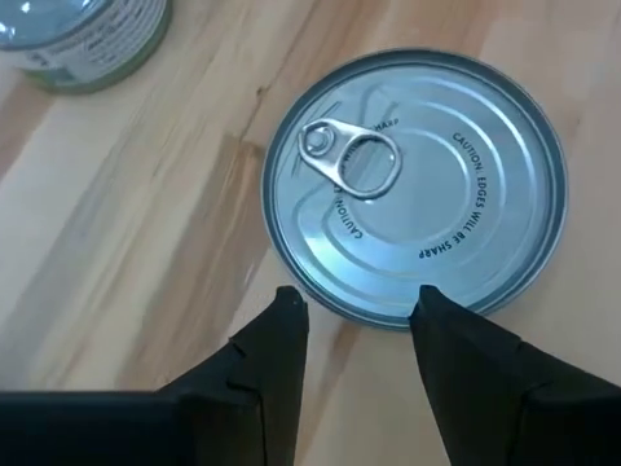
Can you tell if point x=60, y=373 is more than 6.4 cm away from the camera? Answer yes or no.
yes
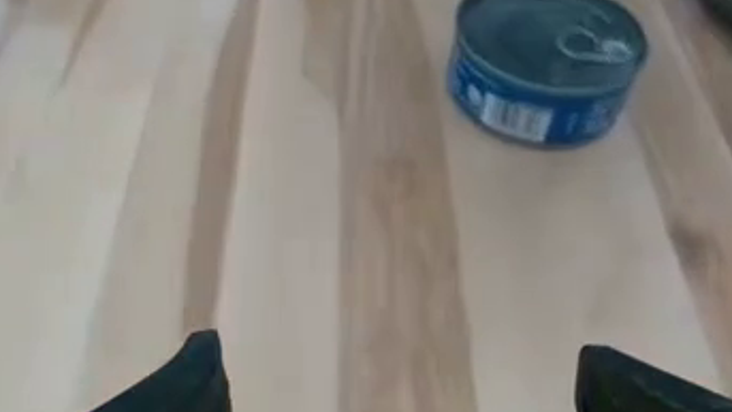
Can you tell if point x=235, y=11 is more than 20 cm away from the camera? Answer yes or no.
yes
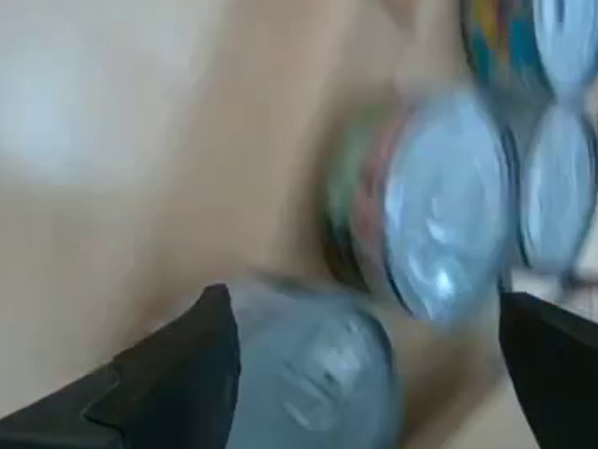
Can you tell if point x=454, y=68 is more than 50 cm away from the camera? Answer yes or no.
no
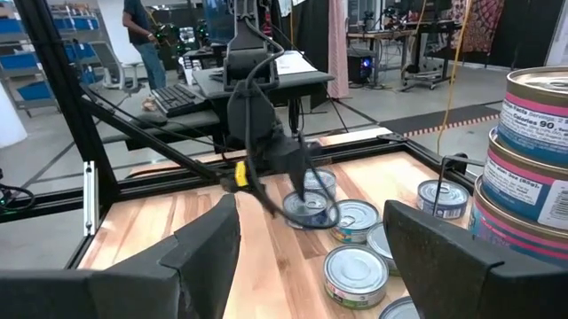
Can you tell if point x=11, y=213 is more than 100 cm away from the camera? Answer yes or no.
no
